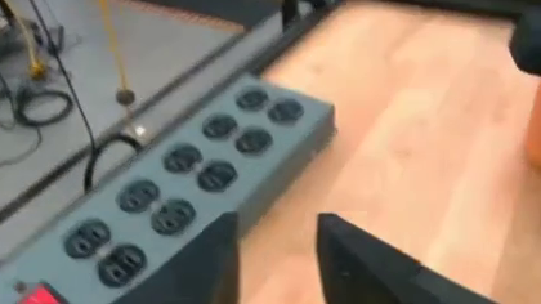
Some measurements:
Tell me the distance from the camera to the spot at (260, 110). Approximately 402 millimeters
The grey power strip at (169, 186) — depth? Approximately 334 millimeters
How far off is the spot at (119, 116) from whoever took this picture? Approximately 1952 millimeters
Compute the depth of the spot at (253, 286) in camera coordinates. Approximately 307 millimeters
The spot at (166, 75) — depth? Approximately 2193 millimeters
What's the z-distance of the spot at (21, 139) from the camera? Approximately 1869 millimeters
